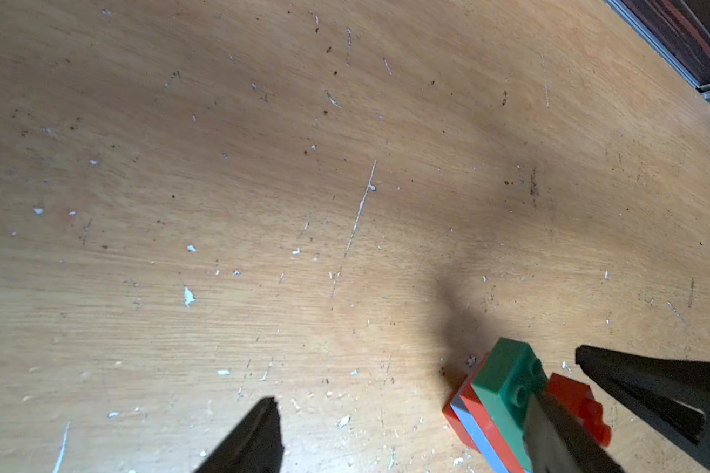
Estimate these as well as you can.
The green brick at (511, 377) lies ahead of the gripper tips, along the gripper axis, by seven centimetres.
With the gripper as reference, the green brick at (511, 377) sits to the right.
